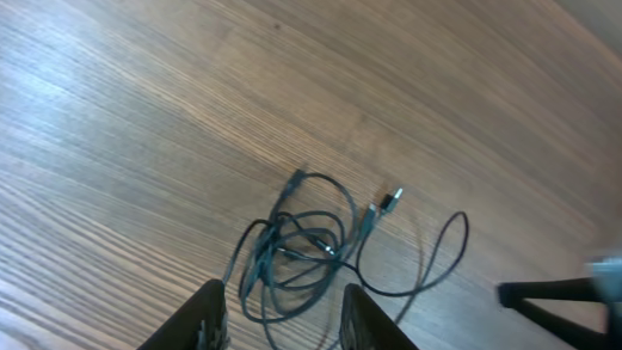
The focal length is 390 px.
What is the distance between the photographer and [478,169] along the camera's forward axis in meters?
0.48

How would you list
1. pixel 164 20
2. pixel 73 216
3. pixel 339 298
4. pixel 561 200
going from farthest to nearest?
1. pixel 561 200
2. pixel 339 298
3. pixel 164 20
4. pixel 73 216

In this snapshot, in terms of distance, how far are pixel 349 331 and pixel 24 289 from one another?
0.35m

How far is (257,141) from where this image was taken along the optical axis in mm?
386

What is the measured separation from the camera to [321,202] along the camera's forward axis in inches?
16.13

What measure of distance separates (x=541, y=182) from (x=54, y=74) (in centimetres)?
56.7

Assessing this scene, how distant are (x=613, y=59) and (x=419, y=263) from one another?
0.42 m

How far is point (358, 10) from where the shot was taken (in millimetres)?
428

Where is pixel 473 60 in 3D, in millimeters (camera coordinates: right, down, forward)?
(198, -141, 481)

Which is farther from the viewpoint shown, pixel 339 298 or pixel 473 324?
pixel 473 324

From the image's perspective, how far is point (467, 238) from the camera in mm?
475

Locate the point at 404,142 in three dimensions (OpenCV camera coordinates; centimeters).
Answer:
(10.5, -3.7, 44.5)

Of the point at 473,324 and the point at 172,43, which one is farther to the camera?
the point at 473,324

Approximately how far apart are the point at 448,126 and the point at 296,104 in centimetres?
19.0

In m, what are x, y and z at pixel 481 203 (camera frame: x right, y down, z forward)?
(0.207, 0.035, 0.483)

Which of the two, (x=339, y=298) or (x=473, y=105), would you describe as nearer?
(x=339, y=298)

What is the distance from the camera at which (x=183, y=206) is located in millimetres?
361

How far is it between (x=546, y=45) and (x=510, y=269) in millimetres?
296

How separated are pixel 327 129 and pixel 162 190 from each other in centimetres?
17.8

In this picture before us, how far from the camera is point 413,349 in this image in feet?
0.21

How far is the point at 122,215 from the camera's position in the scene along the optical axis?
1.123 feet

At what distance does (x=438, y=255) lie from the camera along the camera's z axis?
1.511 feet

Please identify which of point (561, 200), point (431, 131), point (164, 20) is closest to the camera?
point (164, 20)
